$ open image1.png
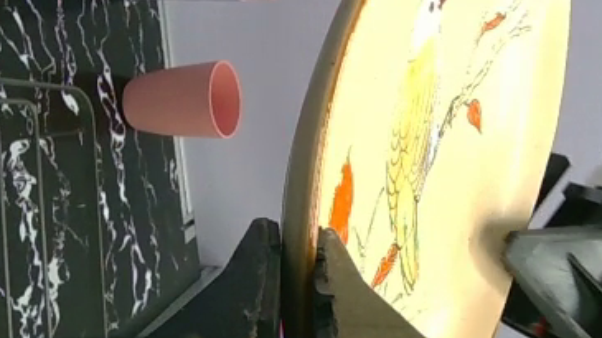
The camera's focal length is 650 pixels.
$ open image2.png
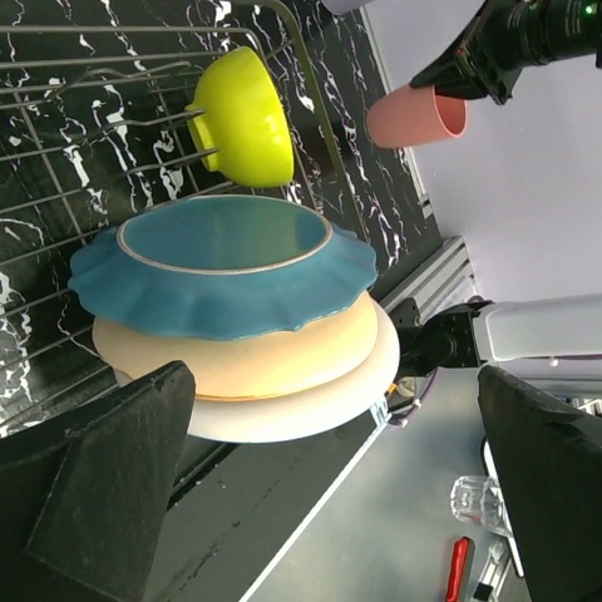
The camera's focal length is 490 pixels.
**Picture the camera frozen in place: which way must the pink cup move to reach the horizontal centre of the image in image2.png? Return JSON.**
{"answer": "left"}

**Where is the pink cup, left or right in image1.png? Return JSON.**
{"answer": "left"}

